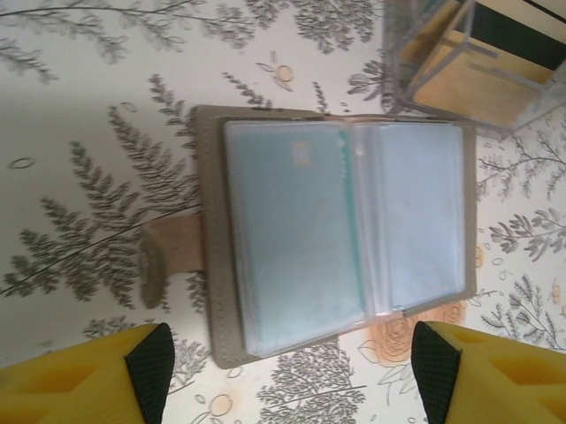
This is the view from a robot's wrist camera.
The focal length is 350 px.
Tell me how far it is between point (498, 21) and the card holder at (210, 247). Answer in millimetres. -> Just about 166 millimetres.
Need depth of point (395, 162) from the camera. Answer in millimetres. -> The camera is 171 millimetres from point (395, 162).
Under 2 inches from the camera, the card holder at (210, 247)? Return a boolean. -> false
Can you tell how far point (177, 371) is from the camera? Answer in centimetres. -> It's about 13.2 centimetres away.
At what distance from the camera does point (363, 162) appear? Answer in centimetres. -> Somewhere near 16.1 centimetres.
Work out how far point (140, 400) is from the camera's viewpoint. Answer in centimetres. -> About 7.5 centimetres.
